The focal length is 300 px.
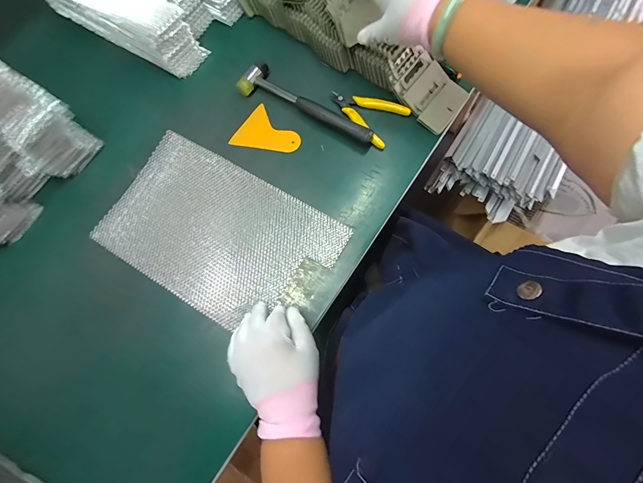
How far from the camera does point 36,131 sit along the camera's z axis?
0.392 metres

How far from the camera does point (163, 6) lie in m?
0.467

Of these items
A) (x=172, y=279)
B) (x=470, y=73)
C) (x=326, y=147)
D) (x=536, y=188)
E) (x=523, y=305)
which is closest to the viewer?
(x=523, y=305)

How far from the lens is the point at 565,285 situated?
0.187 meters

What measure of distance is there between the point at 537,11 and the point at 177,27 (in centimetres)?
49.4

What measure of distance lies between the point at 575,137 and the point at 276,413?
38.8cm

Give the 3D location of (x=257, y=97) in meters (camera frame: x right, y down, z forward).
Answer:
(-0.105, -0.237, 0.490)

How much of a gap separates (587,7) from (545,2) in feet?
0.450

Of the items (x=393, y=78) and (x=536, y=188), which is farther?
(x=536, y=188)

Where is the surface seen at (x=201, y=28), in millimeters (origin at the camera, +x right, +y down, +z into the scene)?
(-215, -382, 535)

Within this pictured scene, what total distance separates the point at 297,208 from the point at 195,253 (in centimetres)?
16.0

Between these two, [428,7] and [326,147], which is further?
[326,147]

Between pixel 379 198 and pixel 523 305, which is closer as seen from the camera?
pixel 523 305

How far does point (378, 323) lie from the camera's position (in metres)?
0.365

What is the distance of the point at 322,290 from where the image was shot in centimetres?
40.5

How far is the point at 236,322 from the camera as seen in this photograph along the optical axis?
1.303 ft

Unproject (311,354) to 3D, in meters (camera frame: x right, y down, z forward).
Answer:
(-0.011, 0.126, 0.333)

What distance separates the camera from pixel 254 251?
0.424m

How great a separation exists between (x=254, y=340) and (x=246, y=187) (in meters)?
0.223

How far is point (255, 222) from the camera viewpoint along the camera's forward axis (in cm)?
43.4

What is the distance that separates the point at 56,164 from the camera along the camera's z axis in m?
0.449

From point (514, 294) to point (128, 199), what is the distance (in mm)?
514

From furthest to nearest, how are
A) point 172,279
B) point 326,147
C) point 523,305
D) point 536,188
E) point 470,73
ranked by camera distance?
1. point 536,188
2. point 326,147
3. point 172,279
4. point 470,73
5. point 523,305
